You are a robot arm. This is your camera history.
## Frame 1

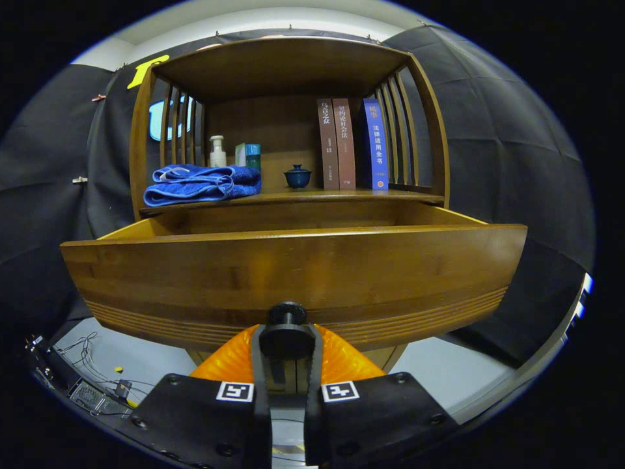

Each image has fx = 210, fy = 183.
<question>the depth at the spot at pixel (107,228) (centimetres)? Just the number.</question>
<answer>79</answer>
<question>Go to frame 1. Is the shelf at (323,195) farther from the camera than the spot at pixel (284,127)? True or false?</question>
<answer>False.</answer>
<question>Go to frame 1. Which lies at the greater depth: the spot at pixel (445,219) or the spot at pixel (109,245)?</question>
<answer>spot at pixel (445,219)</answer>
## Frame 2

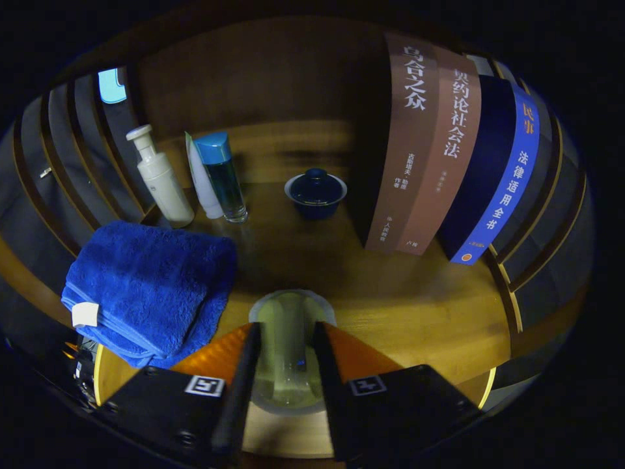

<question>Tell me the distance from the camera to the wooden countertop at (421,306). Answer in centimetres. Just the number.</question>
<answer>18</answer>
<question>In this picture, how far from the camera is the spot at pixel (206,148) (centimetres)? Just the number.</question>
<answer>18</answer>
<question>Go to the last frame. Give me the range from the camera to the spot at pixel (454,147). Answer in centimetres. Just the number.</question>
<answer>13</answer>
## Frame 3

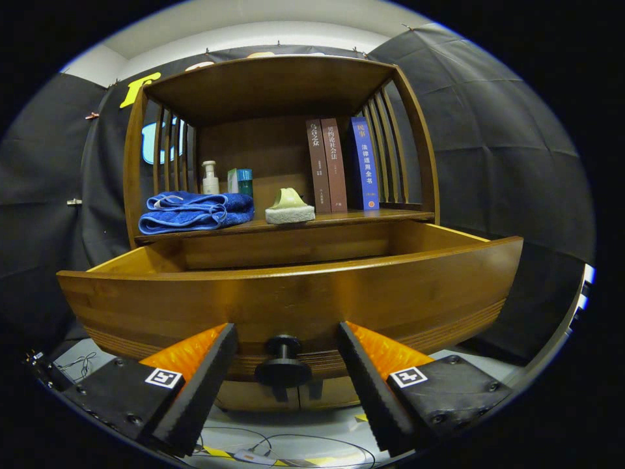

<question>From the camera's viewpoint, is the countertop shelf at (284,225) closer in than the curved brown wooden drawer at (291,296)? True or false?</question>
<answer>False.</answer>
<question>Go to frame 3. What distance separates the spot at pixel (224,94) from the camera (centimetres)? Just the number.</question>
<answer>37</answer>
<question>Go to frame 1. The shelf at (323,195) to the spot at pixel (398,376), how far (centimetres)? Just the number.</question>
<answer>27</answer>
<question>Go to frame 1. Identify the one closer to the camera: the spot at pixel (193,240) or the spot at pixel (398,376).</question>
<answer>spot at pixel (398,376)</answer>
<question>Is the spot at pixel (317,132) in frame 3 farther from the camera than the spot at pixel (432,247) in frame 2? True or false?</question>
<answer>True.</answer>
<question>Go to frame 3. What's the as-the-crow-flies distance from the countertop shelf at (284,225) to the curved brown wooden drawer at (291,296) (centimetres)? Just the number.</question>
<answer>17</answer>
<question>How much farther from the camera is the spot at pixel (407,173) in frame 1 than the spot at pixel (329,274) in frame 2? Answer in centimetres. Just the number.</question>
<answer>21</answer>
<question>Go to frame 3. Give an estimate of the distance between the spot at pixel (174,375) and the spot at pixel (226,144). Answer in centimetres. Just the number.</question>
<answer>68</answer>
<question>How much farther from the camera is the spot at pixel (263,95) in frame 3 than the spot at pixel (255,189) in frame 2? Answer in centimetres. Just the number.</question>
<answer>9</answer>
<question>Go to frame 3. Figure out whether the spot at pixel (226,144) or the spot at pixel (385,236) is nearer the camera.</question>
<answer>spot at pixel (385,236)</answer>
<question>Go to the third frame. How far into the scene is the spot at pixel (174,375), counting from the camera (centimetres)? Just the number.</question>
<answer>5</answer>
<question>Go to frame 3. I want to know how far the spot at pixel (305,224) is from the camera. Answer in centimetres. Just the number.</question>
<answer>30</answer>
